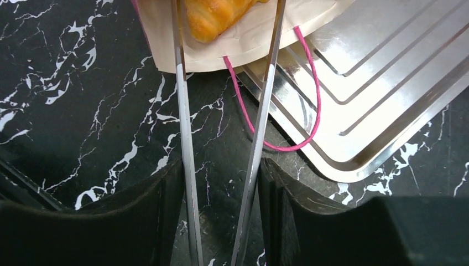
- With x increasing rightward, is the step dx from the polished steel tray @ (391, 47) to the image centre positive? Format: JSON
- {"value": "no"}
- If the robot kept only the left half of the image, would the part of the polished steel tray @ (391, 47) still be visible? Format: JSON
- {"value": "no"}
